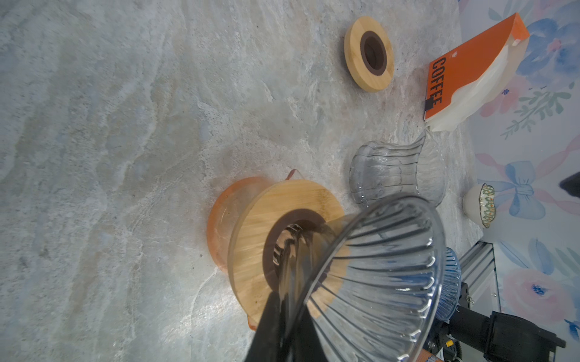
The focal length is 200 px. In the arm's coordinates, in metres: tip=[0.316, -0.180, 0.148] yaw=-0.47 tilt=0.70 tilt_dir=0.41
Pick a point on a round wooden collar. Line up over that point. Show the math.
Round wooden collar: at (291, 195)
Spot straight below the gripper: (254, 274)
Error right in the picture ≈ 0.027 m
Error up in the picture ≈ 0.046 m
Picture right, in the arm's axes = (cos(yaw), sin(yaw)) = (cos(-0.47), sin(-0.47)) = (0.892, -0.453)
Picture up, in the arm's axes = (-sin(yaw), cos(yaw)) = (0.453, 0.892)
Move = error right × picture right + error up × picture up = 0.027 × (0.892, -0.453) + 0.046 × (0.453, 0.892) = (0.045, 0.029) m
New position = tip + move = (0.316, -0.180) + (0.045, 0.029) = (0.361, -0.151) m
Length of the move = √(0.045² + 0.029²) = 0.054 m
Lined up to begin with (within 0.02 m)? 0.054 ≥ 0.02, so no
